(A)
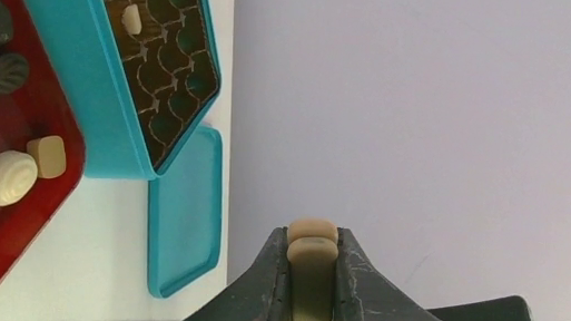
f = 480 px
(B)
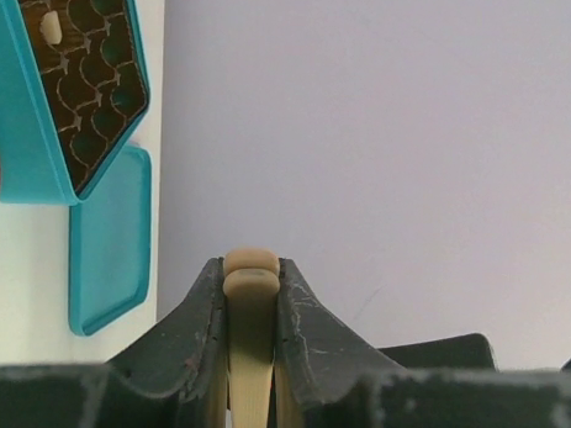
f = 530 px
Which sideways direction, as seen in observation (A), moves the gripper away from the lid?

right

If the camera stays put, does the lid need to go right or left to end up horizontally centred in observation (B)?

right

